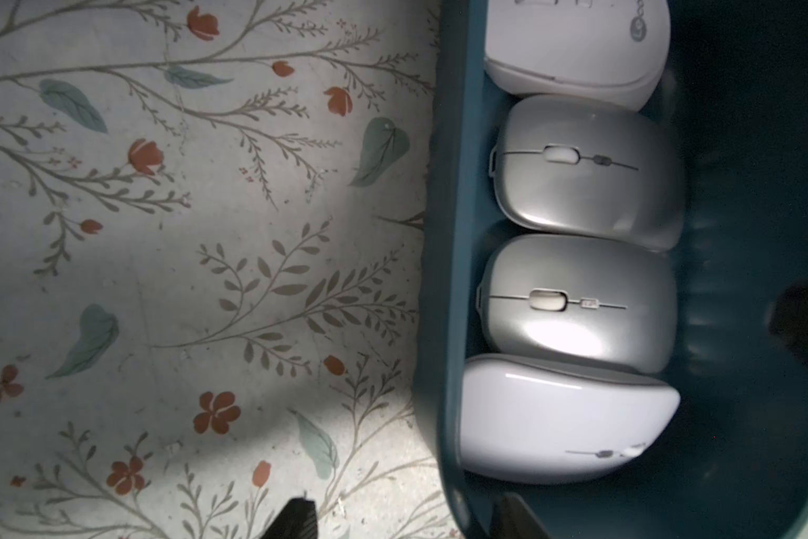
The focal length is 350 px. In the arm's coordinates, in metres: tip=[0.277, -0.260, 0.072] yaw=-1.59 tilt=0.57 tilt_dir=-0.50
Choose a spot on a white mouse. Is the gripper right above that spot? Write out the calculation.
White mouse: at (558, 423)
Where the gripper would land: (359, 444)
Error right in the image ≈ 0.073 m
Error up in the image ≈ 0.011 m
Image right, in the arm's axes = (cos(yaw), sin(yaw)) = (cos(-1.59), sin(-1.59)) = (-0.019, -1.000)
Image up, in the arm's axes = (-sin(yaw), cos(yaw)) = (1.000, -0.019)
Move = error right × image right + error up × image up = 0.073 × (-0.019, -1.000) + 0.011 × (1.000, -0.019) = (0.010, -0.073) m
New position = tip + move = (0.277, -0.260) + (0.010, -0.073) = (0.287, -0.333) m
Distance to move = √(0.010² + (-0.073)²) = 0.074 m
Lined up (within 0.02 m)? 0.074 ≥ 0.02, so no
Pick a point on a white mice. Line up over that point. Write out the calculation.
White mice: at (589, 49)
Where the gripper would land: (359, 444)
Error right in the image ≈ 0.095 m
Error up in the image ≈ 0.160 m
Image right, in the arm's axes = (cos(yaw), sin(yaw)) = (cos(-1.59), sin(-1.59)) = (-0.019, -1.000)
Image up, in the arm's axes = (-sin(yaw), cos(yaw)) = (1.000, -0.019)
Move = error right × image right + error up × image up = 0.095 × (-0.019, -1.000) + 0.160 × (1.000, -0.019) = (0.158, -0.098) m
New position = tip + move = (0.277, -0.260) + (0.158, -0.098) = (0.435, -0.358) m
Distance to move = √(0.158² + (-0.098)²) = 0.186 m
Already lined up (within 0.02 m)? 0.186 ≥ 0.02, so no
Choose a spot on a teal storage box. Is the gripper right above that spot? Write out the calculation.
Teal storage box: at (694, 515)
Where the gripper would land: (359, 444)
Error right in the image ≈ 0.128 m
Error up in the image ≈ -0.025 m
Image right, in the arm's axes = (cos(yaw), sin(yaw)) = (cos(-1.59), sin(-1.59)) = (-0.019, -1.000)
Image up, in the arm's axes = (-sin(yaw), cos(yaw)) = (1.000, -0.019)
Move = error right × image right + error up × image up = 0.128 × (-0.019, -1.000) + (-0.025) × (1.000, -0.019) = (-0.027, -0.128) m
New position = tip + move = (0.277, -0.260) + (-0.027, -0.128) = (0.250, -0.388) m
Distance to move = √((-0.027)² + (-0.128)²) = 0.131 m
Lined up (within 0.02 m)? 0.131 ≥ 0.02, so no
